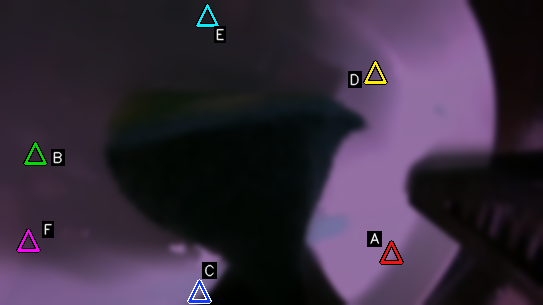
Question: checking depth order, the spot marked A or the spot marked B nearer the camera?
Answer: the spot marked B

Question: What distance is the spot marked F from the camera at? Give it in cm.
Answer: 7.1 centimeters

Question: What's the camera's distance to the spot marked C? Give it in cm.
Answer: 10.1 centimeters

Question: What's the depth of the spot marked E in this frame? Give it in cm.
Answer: 6.4 centimeters

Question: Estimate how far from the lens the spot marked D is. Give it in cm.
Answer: 8.6 centimeters

